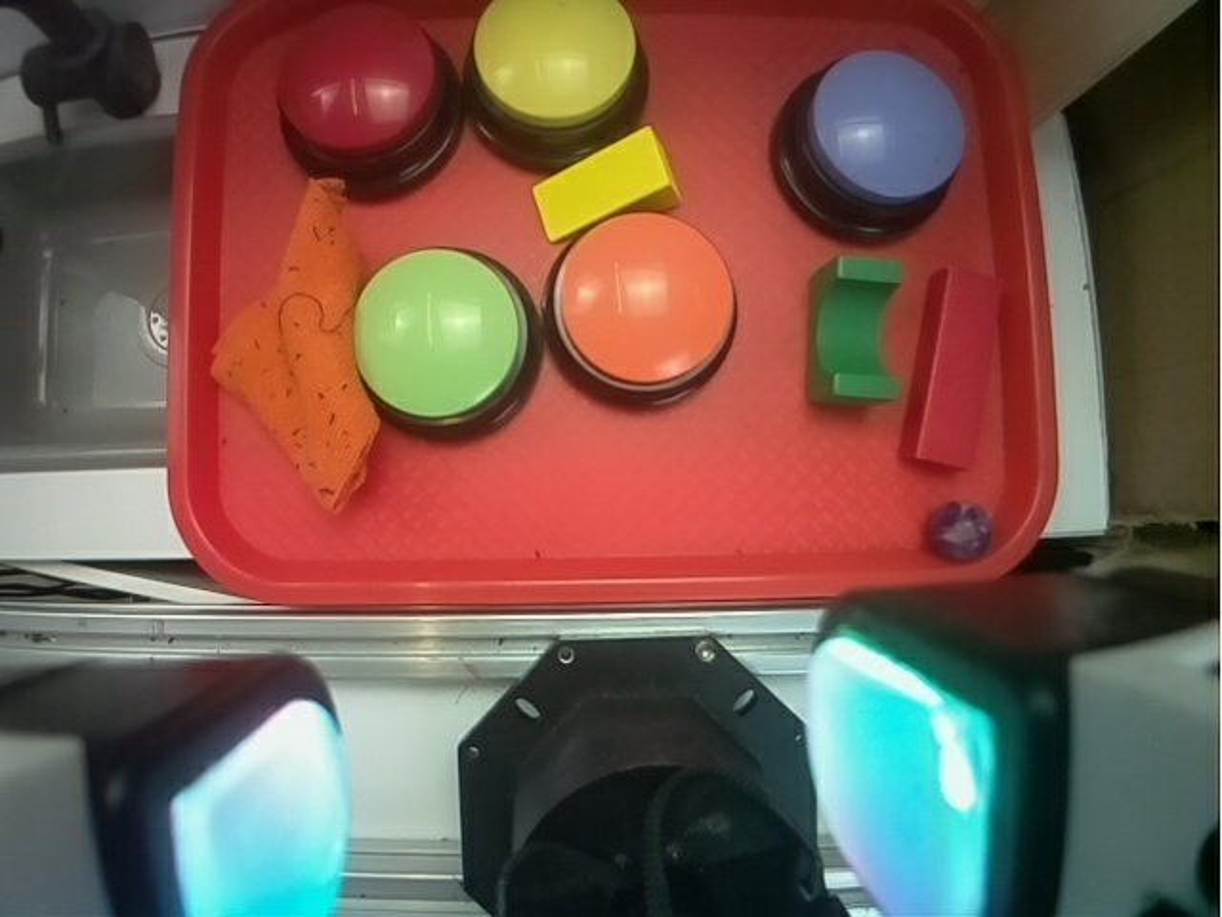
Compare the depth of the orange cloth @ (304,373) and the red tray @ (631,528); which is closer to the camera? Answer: the orange cloth
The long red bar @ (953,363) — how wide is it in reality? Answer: 3.5 cm
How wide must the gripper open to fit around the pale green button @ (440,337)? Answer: 7.2 cm
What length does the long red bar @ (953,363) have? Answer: 9.2 cm
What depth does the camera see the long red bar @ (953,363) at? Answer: 28.0 cm
